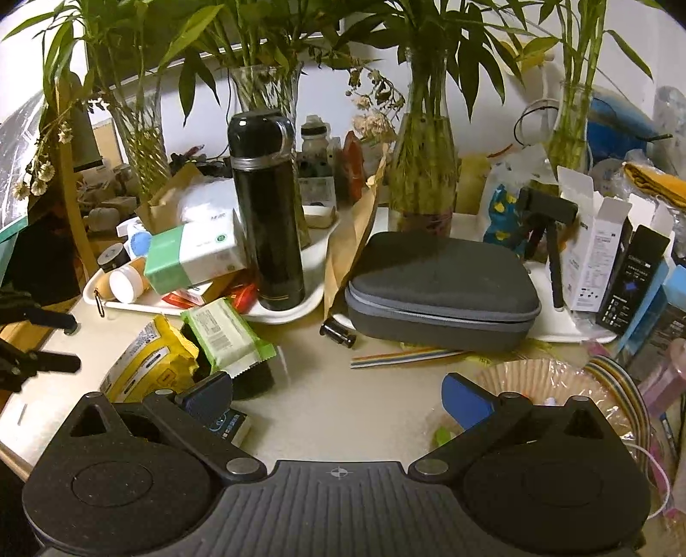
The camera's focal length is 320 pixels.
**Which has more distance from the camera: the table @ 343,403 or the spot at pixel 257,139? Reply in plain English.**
That's the table @ 343,403.

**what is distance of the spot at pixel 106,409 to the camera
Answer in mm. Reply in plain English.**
Close to 66 mm.

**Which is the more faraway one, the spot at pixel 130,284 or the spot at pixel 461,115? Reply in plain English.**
The spot at pixel 461,115 is the more distant one.

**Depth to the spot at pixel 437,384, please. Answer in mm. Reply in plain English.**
Approximately 321 mm.

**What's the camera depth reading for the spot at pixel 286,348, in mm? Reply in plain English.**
It's 370 mm away.

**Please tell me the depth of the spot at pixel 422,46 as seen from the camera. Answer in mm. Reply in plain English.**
That's 314 mm.

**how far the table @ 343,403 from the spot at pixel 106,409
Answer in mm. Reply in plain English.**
Estimated: 267 mm.

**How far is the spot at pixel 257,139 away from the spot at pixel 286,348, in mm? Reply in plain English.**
My estimate is 232 mm.

